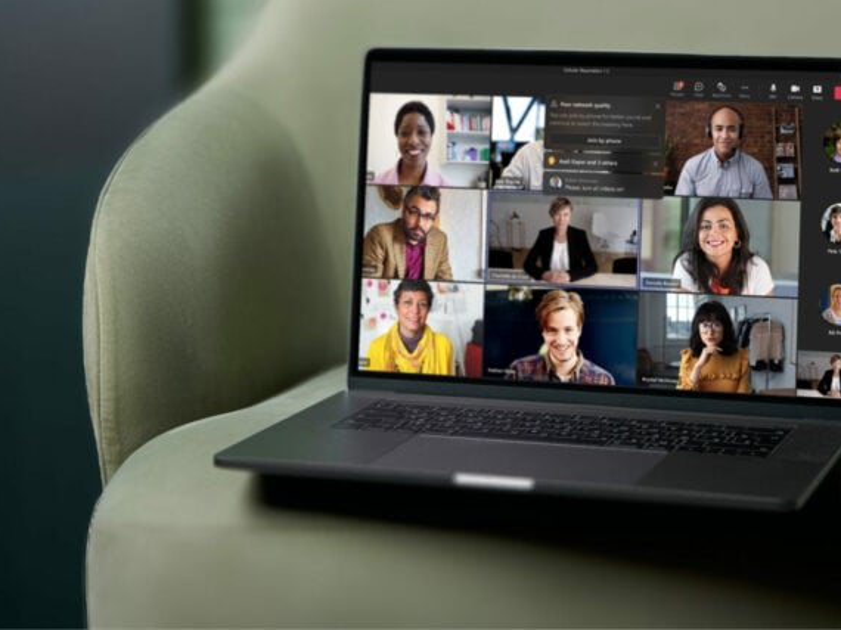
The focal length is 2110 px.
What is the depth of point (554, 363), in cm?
142.4
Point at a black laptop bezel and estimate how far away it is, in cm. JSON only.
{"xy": [617, 393], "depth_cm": 140.5}
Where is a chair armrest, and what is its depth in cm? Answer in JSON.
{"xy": [207, 273], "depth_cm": 150.2}
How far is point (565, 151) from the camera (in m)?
1.434
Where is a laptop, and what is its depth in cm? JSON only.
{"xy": [596, 279], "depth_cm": 141.7}
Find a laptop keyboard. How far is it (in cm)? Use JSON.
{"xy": [565, 427], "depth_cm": 133.1}
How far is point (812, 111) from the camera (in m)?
1.407
